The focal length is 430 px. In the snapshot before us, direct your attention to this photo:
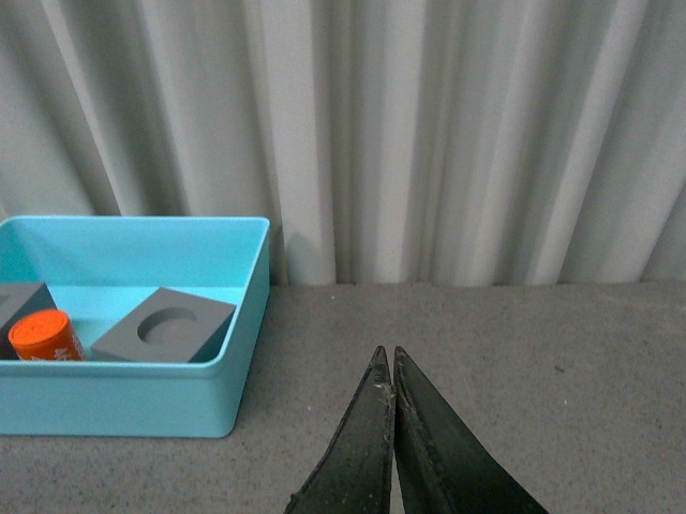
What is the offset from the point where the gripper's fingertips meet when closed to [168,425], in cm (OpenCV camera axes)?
(-15.6, 11.6, 25.8)

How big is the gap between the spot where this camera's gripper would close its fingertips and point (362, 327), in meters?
0.406

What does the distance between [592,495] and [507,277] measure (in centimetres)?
32.1

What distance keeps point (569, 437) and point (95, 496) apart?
399 mm

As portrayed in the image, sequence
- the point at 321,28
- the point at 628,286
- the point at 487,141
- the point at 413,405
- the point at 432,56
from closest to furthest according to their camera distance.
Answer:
the point at 413,405, the point at 321,28, the point at 432,56, the point at 487,141, the point at 628,286

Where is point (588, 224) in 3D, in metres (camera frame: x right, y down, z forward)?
(0.328, -0.051, 0.568)

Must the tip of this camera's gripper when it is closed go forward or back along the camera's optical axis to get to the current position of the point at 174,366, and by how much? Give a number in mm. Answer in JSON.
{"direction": "forward", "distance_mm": 209}

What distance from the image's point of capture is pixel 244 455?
1.181 ft

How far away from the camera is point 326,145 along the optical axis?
48.3 cm

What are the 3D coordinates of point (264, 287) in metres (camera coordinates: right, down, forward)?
(-0.093, 0.030, 0.498)

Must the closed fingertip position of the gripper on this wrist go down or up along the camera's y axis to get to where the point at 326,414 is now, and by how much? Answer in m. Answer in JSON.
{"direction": "down", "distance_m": 0.120}

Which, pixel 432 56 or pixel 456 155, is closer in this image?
pixel 432 56

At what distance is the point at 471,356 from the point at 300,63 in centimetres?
35.4

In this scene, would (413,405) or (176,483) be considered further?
(176,483)

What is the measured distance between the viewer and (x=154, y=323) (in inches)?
15.60

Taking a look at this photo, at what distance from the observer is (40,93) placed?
45.7 cm

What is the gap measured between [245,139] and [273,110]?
2.41 inches

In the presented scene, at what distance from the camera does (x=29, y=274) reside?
534 mm

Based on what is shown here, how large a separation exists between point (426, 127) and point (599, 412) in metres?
0.346

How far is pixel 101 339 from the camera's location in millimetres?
362

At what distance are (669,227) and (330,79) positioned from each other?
1.575 ft

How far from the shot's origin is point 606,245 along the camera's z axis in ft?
1.909

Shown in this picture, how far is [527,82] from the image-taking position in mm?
447

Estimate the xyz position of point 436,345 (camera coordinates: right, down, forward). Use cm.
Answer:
(10.3, 9.3, 47.6)

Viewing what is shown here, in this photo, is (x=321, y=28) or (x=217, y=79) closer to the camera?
(x=321, y=28)

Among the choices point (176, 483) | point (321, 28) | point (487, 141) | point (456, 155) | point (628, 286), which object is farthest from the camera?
point (628, 286)

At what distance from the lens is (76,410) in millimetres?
348
